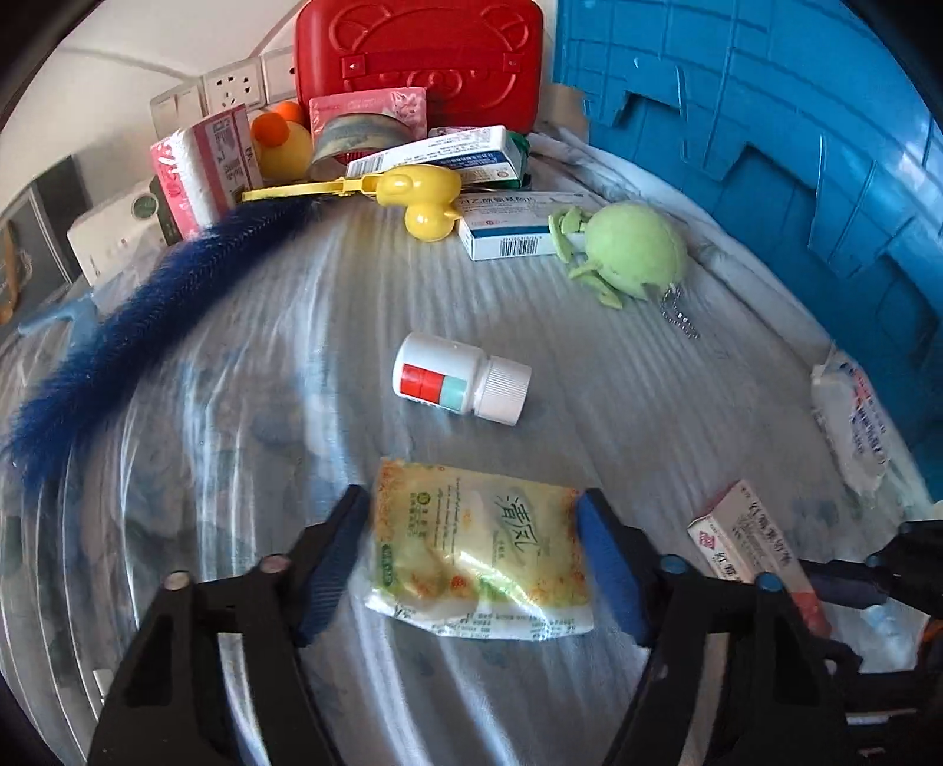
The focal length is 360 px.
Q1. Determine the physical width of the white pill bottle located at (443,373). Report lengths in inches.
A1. around 1.0 inches

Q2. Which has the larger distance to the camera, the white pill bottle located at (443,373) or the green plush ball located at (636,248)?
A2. the green plush ball

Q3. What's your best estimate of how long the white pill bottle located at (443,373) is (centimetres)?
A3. around 5.0 centimetres

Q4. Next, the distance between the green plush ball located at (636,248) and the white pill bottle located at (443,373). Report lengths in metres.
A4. around 0.136 metres

